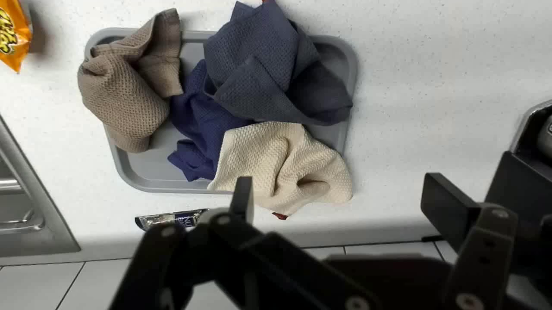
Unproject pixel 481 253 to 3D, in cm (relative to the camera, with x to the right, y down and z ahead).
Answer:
(5.4, 2.8, 8.4)

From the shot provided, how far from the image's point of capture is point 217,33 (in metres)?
0.422

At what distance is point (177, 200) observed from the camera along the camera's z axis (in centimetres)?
64.5

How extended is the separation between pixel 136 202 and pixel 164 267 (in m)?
0.620

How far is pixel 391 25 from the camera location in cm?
46.7

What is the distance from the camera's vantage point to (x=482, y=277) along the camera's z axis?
0.249 feet

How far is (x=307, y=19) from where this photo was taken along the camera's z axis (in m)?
0.462

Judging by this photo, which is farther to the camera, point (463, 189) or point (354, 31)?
point (463, 189)

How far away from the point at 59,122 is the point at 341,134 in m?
0.491

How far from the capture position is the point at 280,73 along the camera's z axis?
1.358ft

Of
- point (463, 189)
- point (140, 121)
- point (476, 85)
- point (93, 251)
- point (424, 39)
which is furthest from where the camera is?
point (93, 251)

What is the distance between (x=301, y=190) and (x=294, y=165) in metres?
0.045

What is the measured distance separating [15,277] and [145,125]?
58.8 cm

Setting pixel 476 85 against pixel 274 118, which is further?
pixel 476 85

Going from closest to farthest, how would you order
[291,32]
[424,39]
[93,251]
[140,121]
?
[291,32]
[140,121]
[424,39]
[93,251]

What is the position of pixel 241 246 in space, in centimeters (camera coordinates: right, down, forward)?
(-1.1, 2.9, 9.5)

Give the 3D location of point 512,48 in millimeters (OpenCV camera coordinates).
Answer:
(361, -160, 487)

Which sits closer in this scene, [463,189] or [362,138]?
[362,138]

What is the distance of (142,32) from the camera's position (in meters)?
0.432

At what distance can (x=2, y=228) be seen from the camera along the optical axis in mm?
688

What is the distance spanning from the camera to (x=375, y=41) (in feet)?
1.574

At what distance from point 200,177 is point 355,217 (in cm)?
33.7

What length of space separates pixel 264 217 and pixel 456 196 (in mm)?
567
